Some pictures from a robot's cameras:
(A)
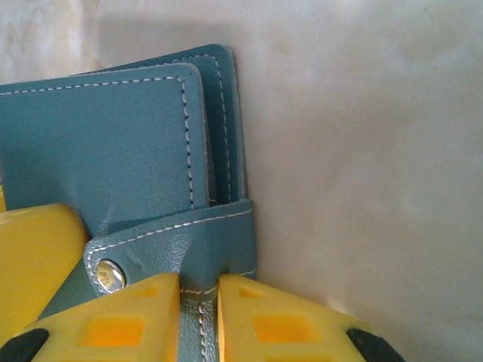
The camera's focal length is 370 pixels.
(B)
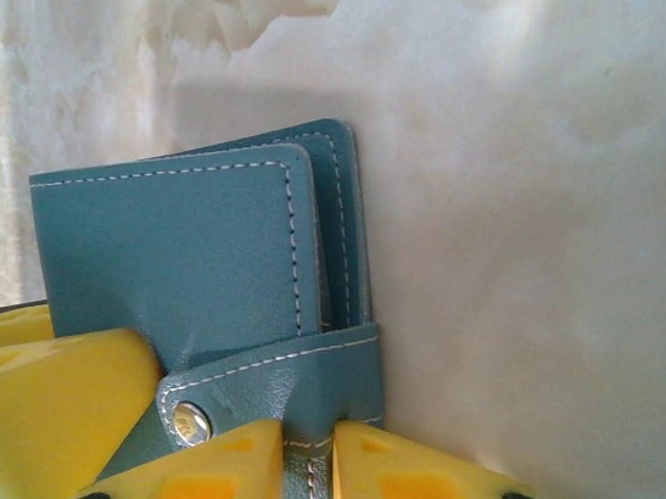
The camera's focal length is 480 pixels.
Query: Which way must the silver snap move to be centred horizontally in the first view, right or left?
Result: Right.
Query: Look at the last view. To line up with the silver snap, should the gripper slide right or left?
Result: Left.
